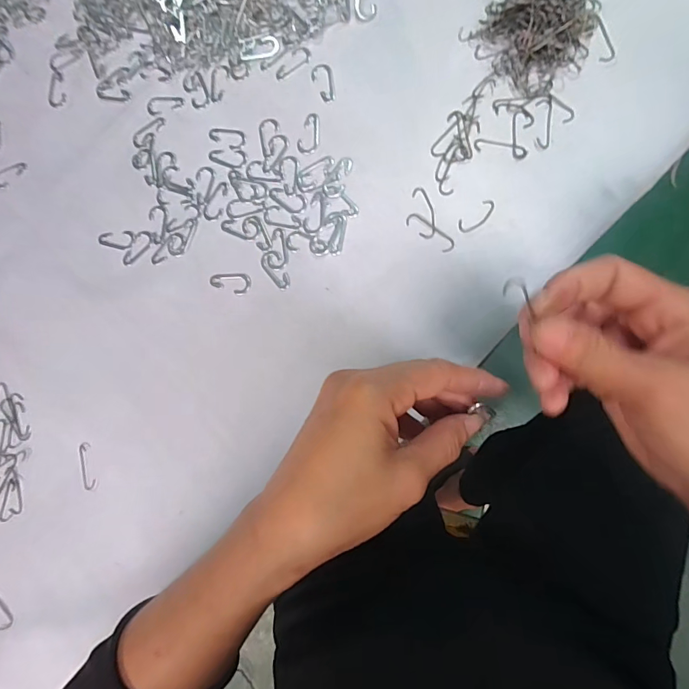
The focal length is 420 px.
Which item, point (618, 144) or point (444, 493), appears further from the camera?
point (444, 493)

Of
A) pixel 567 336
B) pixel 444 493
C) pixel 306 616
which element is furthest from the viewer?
pixel 444 493

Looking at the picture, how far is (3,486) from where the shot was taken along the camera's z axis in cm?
37.6

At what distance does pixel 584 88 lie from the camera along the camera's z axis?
33.3cm

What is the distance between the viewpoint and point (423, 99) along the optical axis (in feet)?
1.16

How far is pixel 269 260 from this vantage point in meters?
0.36

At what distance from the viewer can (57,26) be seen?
41.8 cm

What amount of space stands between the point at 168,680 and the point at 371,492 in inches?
5.05

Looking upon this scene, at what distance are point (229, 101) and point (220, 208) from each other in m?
0.10

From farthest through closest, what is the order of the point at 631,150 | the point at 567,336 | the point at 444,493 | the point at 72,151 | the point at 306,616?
the point at 444,493 > the point at 72,151 > the point at 306,616 > the point at 631,150 > the point at 567,336

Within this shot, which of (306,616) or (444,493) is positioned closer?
(306,616)

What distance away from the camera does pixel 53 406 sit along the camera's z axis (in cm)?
37.8

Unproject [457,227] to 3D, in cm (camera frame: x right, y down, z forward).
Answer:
(9.1, -9.5, 33.7)

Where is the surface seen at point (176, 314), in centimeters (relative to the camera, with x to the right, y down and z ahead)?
(-14.8, -2.6, 36.8)

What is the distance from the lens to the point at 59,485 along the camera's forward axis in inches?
14.65

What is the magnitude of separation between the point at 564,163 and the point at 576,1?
4.89 inches

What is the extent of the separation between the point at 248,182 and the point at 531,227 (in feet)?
0.79

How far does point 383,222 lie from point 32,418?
0.36 m

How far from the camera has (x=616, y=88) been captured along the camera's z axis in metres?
0.33

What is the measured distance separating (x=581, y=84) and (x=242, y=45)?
293 millimetres

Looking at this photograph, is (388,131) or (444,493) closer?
(388,131)

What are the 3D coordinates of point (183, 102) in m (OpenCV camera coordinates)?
(-0.150, -0.226, 0.388)

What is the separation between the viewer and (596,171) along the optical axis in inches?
12.70
